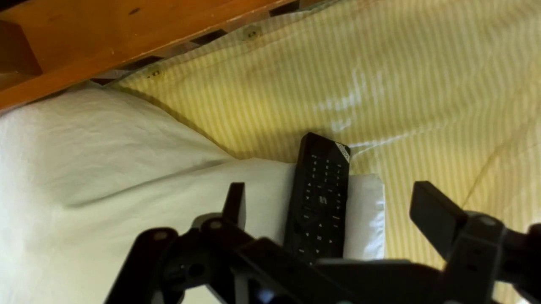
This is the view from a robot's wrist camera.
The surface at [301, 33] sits 13 in from the camera.
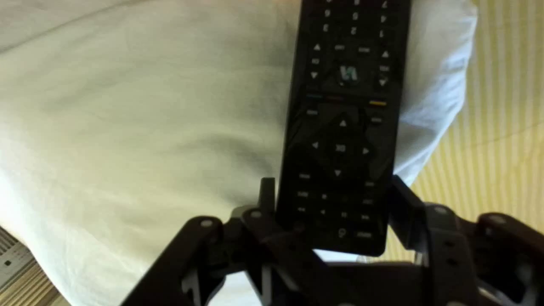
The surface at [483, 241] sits 4 in from the camera.
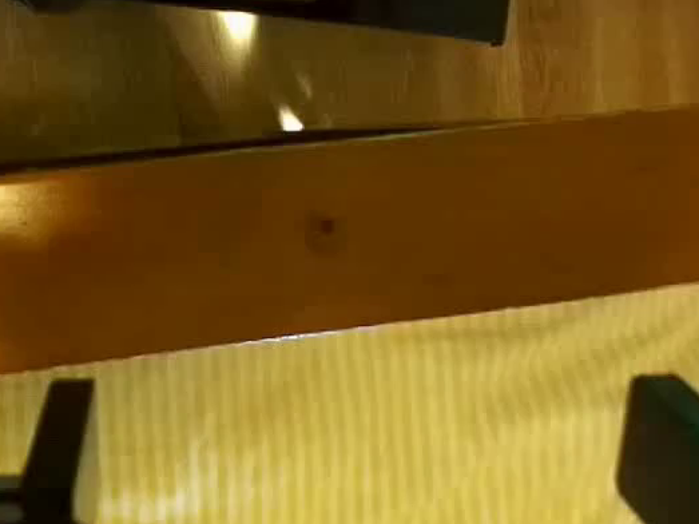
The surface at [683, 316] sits 20 in from the camera.
